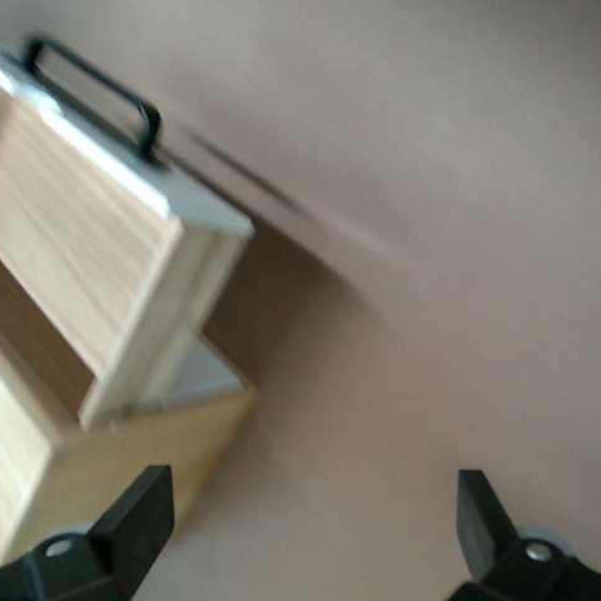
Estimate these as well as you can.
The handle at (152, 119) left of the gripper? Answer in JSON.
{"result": true}
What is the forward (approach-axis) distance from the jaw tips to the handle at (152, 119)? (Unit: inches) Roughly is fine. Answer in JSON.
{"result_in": 10}
